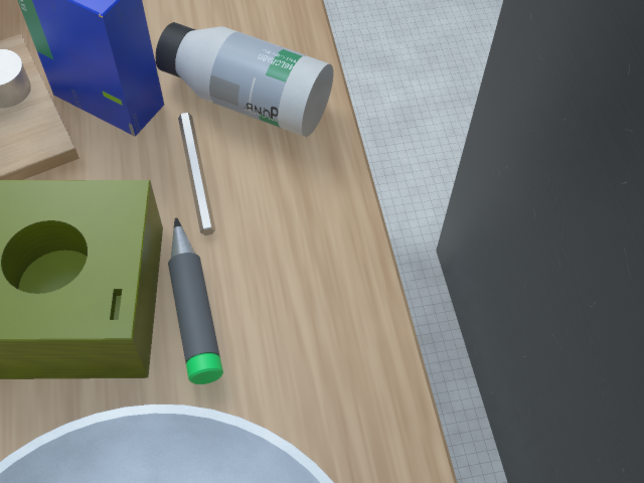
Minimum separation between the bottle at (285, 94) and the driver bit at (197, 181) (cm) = 1.1 cm
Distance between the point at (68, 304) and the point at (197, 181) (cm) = 11.5 cm
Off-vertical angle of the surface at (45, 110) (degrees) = 90 degrees
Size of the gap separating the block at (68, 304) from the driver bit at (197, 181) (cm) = 2.0 cm
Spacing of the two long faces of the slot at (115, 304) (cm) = 0.4 cm
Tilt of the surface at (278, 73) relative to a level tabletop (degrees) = 21 degrees
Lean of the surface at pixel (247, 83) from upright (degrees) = 40 degrees
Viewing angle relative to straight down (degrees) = 32 degrees
